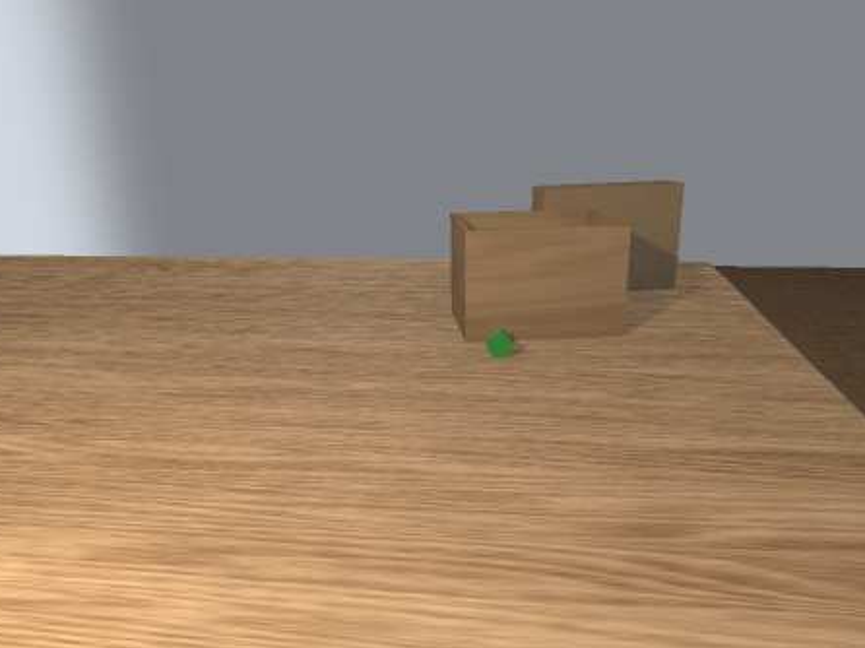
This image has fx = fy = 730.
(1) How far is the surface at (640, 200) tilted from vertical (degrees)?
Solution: 0
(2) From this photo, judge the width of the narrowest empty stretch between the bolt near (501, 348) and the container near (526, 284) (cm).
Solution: 1.4
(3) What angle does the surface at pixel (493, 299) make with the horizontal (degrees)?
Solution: 90
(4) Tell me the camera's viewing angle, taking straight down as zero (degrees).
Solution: 74
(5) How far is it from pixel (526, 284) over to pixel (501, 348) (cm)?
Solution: 9.3
